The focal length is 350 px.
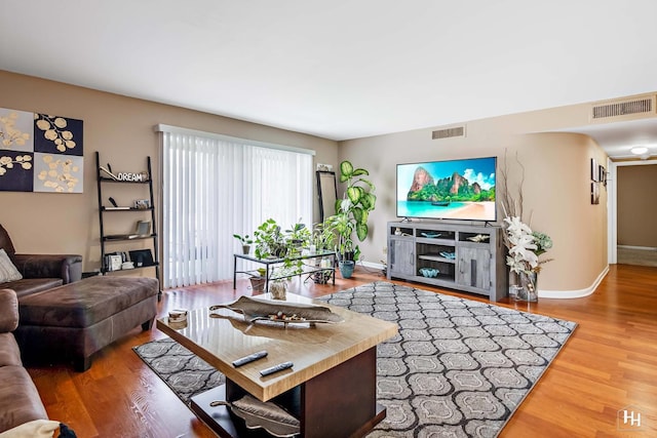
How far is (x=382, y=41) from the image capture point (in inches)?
104

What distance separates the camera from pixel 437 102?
13.7ft

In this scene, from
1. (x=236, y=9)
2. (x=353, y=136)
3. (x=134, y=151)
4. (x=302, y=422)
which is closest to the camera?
(x=302, y=422)

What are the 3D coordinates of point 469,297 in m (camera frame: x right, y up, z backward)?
(1.77, -0.99, -4.41)

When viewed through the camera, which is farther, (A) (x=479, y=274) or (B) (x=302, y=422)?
(A) (x=479, y=274)

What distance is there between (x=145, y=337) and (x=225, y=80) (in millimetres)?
2527

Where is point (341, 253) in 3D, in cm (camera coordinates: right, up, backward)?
(22, -59, -595)

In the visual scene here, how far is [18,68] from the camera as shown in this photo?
130 inches

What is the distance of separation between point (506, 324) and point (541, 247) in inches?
55.5

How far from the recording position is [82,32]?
8.37 feet

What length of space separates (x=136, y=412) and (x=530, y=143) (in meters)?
4.97

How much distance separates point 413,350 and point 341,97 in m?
2.78

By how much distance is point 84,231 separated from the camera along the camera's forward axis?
3916mm

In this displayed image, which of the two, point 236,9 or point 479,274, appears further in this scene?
point 479,274

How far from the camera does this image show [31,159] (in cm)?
356

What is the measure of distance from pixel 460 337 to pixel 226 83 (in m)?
3.32

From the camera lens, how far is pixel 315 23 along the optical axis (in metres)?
2.40

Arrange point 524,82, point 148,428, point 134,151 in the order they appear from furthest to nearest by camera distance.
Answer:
point 134,151, point 524,82, point 148,428

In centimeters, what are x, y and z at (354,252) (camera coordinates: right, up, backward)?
(44, -57, -589)

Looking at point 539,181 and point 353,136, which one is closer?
point 539,181

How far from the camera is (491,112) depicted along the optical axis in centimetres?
459

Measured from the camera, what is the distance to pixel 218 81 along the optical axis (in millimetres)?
3557

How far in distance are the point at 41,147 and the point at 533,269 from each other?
565 centimetres
